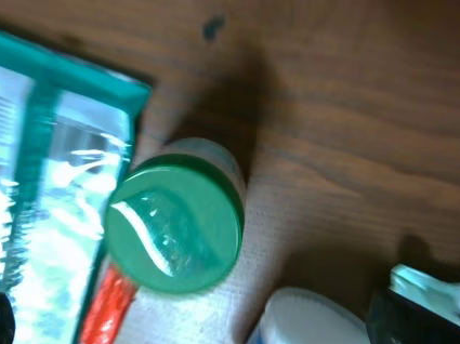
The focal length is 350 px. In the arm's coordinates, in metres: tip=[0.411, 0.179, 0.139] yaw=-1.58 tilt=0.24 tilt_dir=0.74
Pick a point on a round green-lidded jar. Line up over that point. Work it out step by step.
Round green-lidded jar: at (176, 206)
Spot straight below the gripper: (207, 240)
Error right in the picture ≈ -0.013 m
Error up in the picture ≈ 0.015 m
Picture right, in the arm's axes = (cos(yaw), sin(yaw)) = (cos(-1.58), sin(-1.58)) = (-0.009, -1.000)
Picture up, in the arm's axes = (-sin(yaw), cos(yaw)) = (1.000, -0.009)
Move = error right × picture right + error up × picture up = -0.013 × (-0.009, -1.000) + 0.015 × (1.000, -0.009) = (0.015, 0.013) m
Target = tip + move = (0.411, 0.179) + (0.015, 0.013) = (0.426, 0.192) m
Distance to move = √(0.015² + 0.013²) = 0.01985 m
Already lined up (within 0.02 m)? 0.01985 < 0.02, so yes
